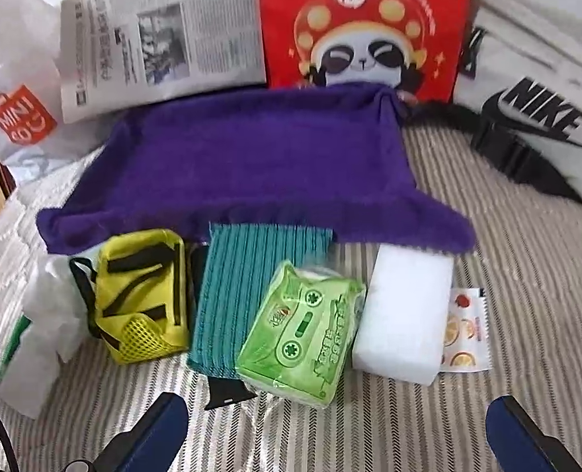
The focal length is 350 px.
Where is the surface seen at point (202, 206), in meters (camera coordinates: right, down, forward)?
(-0.068, -0.024, 0.266)

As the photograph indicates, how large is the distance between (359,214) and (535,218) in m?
0.179

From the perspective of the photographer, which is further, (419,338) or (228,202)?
(228,202)

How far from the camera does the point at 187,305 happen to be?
0.774ft

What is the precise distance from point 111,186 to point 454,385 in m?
0.383

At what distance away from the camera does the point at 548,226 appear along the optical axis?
26.4 centimetres

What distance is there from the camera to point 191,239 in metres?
0.282

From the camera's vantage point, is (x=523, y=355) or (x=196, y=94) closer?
(x=523, y=355)

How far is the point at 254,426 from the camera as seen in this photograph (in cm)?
18.4

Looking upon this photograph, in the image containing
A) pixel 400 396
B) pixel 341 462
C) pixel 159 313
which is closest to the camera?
pixel 341 462

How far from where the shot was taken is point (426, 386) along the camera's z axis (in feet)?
0.614

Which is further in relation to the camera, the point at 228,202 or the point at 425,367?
the point at 228,202

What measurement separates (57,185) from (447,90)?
523 mm

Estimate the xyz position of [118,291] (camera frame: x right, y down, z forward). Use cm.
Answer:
(-12.9, 3.6, 23.6)

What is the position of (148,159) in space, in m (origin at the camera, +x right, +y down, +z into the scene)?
(-0.170, -0.096, 0.390)

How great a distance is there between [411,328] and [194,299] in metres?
0.151

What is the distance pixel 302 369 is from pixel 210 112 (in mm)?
350

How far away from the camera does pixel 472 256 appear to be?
249mm

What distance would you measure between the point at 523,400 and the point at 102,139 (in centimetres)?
56.9

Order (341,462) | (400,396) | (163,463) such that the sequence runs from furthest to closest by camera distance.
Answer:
(400,396) → (341,462) → (163,463)

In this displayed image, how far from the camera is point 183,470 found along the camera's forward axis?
167 millimetres

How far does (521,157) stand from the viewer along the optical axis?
0.291 metres

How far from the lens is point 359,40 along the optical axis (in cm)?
34.7
